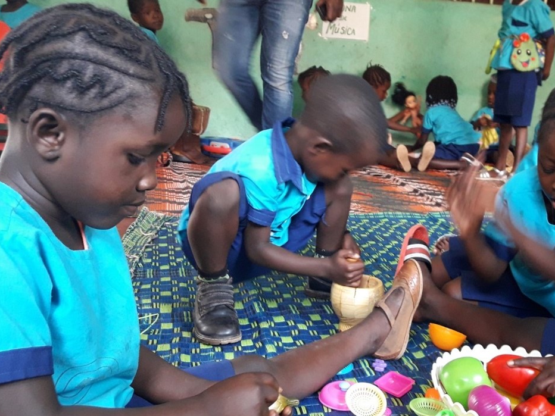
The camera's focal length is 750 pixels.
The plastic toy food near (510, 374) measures 0.06m across.
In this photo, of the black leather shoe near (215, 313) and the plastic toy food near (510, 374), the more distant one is the black leather shoe.
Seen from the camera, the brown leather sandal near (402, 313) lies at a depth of 1.30m.
